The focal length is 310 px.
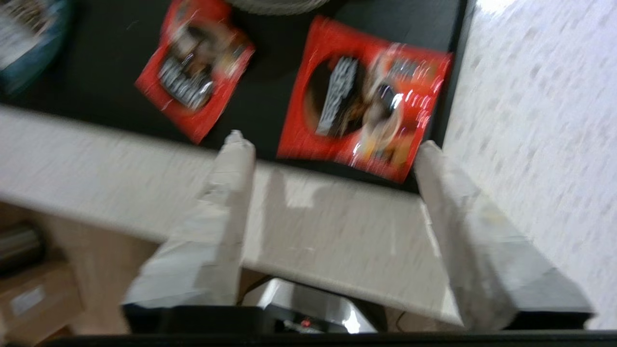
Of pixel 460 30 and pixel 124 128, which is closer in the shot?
pixel 460 30

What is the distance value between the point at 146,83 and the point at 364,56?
14.5cm

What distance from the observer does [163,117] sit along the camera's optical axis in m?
0.214

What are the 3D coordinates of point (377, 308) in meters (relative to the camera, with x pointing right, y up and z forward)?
(0.043, -0.082, 0.190)

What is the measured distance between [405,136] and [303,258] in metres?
0.101

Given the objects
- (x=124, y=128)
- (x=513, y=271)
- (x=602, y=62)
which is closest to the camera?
(x=513, y=271)

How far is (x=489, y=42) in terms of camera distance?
0.145 m

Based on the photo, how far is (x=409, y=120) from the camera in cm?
15.5

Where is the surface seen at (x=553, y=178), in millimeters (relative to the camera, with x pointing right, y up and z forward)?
(117, -2, 146)

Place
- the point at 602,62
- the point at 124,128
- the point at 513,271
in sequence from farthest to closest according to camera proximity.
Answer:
the point at 124,128
the point at 602,62
the point at 513,271

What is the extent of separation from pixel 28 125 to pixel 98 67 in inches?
4.12

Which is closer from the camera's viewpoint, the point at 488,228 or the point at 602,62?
the point at 488,228

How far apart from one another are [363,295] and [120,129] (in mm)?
208

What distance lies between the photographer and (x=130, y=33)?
211 mm

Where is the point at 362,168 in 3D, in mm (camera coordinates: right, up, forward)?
(29, 3, 169)

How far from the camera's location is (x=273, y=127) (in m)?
0.187

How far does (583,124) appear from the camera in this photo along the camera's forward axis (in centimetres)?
13.8

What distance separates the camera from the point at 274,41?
6.90 inches

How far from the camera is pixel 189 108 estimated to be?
0.646 feet

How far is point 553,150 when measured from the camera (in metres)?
0.144

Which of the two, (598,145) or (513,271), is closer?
(513,271)

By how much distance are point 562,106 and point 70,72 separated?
0.317m

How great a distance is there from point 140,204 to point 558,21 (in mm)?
278
